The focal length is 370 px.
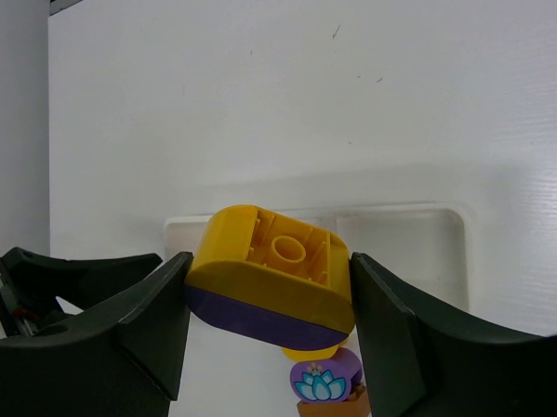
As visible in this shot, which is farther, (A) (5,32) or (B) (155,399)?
(A) (5,32)

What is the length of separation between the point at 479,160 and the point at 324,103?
149mm

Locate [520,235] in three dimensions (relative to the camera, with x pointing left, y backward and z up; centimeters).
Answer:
(-18.2, -27.3, -2.0)

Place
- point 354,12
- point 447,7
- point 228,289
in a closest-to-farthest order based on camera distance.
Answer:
point 228,289 < point 447,7 < point 354,12

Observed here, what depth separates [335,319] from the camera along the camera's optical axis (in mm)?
126

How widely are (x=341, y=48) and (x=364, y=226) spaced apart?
0.170m

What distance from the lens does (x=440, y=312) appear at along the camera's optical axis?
85mm

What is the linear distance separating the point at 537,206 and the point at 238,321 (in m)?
0.250

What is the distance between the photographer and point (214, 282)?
0.121m

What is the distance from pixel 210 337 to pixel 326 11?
383 millimetres

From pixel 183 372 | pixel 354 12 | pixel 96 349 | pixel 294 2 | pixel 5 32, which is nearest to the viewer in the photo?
pixel 96 349

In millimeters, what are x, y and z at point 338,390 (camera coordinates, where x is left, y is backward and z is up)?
(-53, -323, -162)

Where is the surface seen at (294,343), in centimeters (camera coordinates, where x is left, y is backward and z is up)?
(-0.6, -13.5, -5.0)

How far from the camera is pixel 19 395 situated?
52mm

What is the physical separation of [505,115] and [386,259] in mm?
149

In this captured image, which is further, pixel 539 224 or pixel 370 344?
pixel 539 224

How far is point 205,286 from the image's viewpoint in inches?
4.81

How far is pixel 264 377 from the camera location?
40.1 centimetres

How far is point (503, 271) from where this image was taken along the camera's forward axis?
10.98 inches

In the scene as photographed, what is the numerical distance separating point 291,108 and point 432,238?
0.187m

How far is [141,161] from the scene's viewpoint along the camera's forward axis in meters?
0.505

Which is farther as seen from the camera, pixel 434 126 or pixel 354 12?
pixel 354 12

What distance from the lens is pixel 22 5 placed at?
67.4 cm
